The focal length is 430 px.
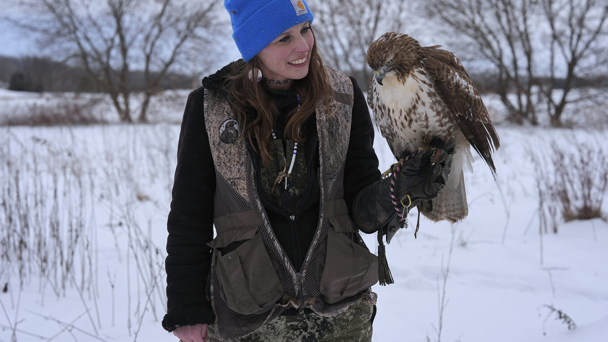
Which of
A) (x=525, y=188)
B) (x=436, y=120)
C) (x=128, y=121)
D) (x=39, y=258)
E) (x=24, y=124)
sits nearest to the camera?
(x=436, y=120)

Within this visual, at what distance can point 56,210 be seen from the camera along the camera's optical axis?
359 cm

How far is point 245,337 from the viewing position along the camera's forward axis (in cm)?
155

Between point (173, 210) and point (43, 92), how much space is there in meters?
18.6

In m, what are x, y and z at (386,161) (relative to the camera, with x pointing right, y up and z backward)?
(1.26, 0.14, -6.59)

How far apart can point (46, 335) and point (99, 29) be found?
13.2 meters

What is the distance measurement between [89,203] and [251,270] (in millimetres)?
4807

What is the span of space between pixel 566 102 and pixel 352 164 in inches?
455

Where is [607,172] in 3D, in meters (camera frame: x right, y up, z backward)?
(2.96, -0.02, -4.16)

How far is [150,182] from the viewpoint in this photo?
6.18 meters

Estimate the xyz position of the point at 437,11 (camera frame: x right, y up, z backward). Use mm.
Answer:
(2979, 3572, -9644)

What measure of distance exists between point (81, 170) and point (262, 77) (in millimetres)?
4849

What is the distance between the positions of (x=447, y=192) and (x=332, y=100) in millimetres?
708

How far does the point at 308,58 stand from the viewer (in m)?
1.63

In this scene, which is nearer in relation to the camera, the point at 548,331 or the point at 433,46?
the point at 433,46

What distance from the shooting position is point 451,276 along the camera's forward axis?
142 inches

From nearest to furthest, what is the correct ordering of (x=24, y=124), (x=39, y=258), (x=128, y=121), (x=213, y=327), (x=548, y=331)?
(x=213, y=327), (x=548, y=331), (x=39, y=258), (x=24, y=124), (x=128, y=121)

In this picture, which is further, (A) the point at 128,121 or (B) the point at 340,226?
(A) the point at 128,121

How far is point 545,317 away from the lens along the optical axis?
2.93 meters

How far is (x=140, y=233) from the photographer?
442cm

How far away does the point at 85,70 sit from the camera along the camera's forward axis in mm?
14374

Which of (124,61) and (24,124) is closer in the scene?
(24,124)

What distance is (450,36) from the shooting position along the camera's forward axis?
10.6 m
